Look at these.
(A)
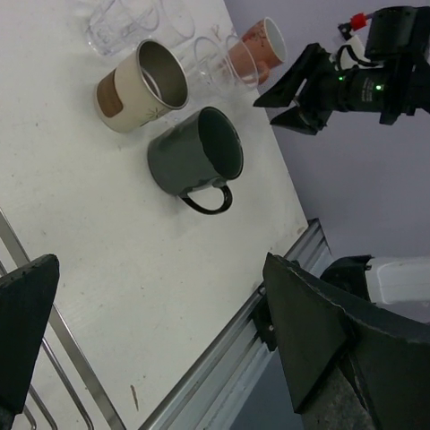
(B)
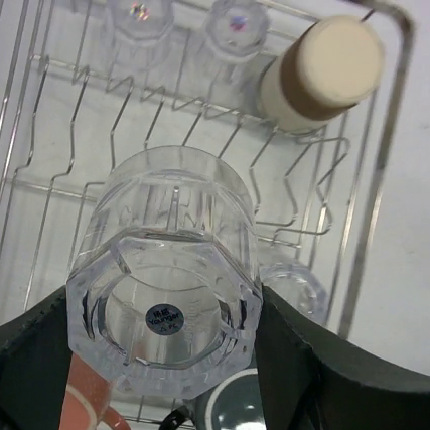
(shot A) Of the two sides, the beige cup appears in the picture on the left.
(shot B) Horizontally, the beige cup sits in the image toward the right.
